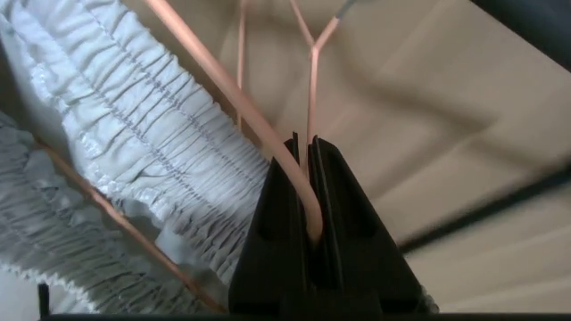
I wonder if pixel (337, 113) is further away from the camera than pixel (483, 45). yes
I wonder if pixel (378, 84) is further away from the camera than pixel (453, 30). yes
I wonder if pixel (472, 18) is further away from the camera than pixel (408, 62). no
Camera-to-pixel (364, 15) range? approx. 36.8 centimetres
